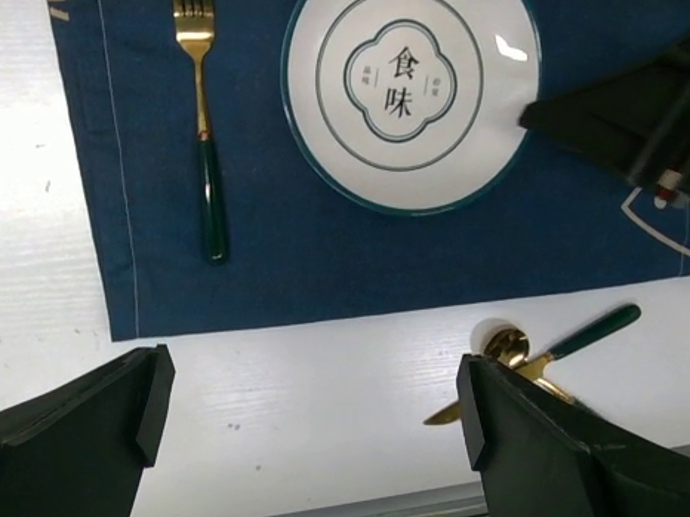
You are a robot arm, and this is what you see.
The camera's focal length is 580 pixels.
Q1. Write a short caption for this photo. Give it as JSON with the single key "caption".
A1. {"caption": "A plate and fork on a placemat, with a knife and spoon lying crossed on the table nearby"}

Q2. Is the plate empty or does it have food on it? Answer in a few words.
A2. Empty, no food

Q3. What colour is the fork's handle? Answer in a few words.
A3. Dark green

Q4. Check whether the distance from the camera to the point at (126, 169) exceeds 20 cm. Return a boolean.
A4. True

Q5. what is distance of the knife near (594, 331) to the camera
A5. 46.7 cm.

